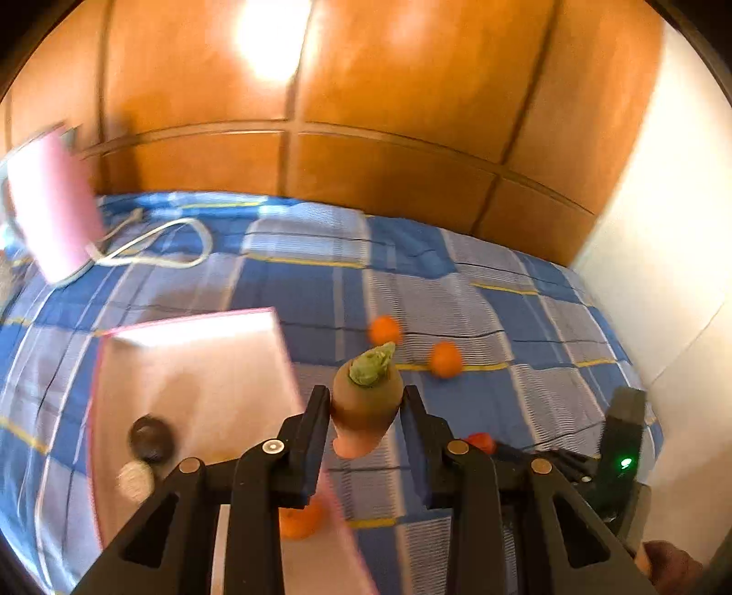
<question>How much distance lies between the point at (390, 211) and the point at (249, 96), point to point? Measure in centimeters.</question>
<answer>32.6 cm</answer>
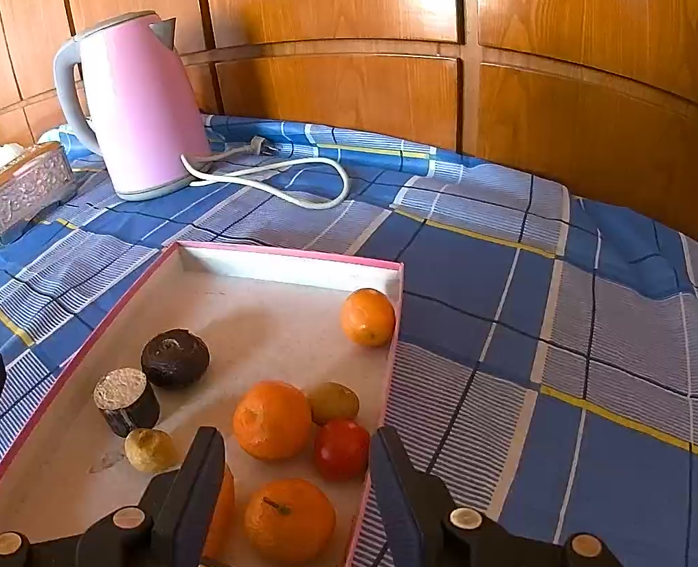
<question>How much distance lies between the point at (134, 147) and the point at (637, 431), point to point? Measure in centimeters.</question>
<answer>57.0 cm</answer>
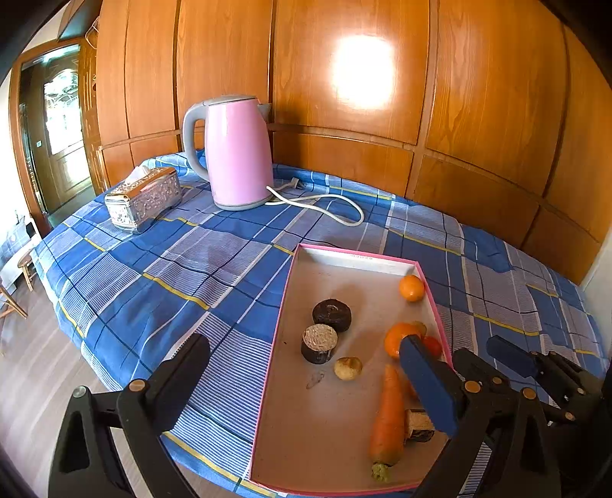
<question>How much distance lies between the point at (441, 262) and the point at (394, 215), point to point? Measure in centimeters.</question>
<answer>15.1 cm</answer>
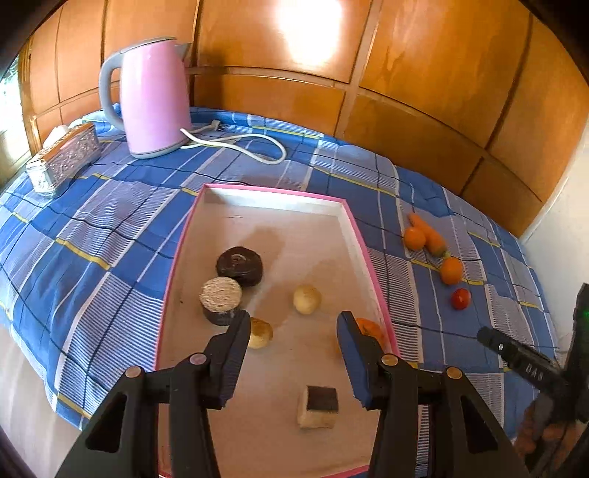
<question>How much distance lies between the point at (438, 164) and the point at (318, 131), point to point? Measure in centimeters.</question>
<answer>31.7 cm</answer>
